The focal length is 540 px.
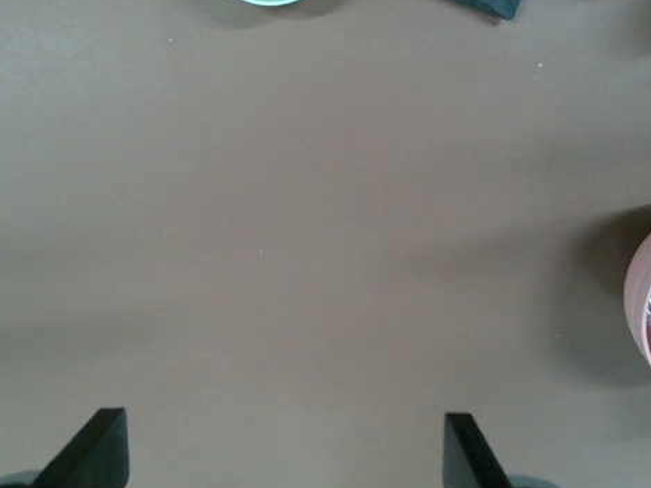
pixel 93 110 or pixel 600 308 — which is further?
pixel 600 308

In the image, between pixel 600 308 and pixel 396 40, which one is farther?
pixel 600 308

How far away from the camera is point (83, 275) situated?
533 mm

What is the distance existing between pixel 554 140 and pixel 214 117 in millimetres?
318

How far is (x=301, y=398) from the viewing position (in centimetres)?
57.7

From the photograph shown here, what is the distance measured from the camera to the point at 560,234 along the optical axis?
52.7 centimetres

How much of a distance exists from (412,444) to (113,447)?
0.506m

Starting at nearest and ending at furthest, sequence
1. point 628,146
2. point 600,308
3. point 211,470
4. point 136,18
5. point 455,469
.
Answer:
point 455,469 → point 136,18 → point 628,146 → point 600,308 → point 211,470

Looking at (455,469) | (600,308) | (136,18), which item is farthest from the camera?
(600,308)

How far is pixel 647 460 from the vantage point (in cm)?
60.5

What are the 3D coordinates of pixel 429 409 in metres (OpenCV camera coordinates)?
(0.112, 0.179, 0.583)

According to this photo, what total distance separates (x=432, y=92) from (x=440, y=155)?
0.059m

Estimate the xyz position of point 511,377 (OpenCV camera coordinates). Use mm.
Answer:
(198, 142, 572)

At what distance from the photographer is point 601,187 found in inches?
20.21

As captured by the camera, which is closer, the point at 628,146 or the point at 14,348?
the point at 628,146

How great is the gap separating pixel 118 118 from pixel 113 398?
0.967 feet

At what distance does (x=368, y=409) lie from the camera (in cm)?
58.1

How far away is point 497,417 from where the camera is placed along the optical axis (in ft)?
1.924

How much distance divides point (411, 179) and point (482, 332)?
178 millimetres

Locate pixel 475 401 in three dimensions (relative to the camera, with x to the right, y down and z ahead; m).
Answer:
(0.161, 0.169, 0.580)

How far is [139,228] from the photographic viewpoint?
52.0 cm

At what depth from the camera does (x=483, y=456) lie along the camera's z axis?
4.87 inches

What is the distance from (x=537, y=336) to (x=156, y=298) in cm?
39.3
